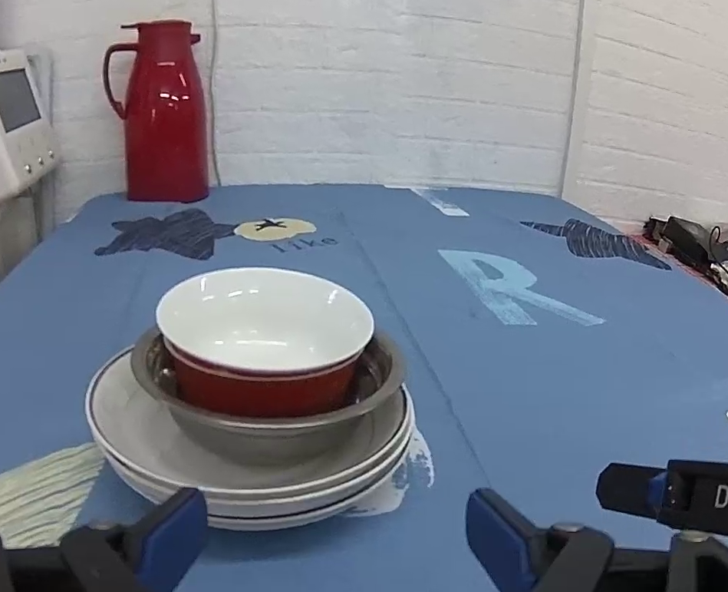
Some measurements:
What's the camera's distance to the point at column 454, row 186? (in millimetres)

1077

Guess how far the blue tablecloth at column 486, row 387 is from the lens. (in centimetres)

41.3

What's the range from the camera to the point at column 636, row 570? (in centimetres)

8.2

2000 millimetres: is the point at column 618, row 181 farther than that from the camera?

Nope.

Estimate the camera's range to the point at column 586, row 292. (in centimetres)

61.1

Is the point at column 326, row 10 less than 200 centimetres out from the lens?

Yep.

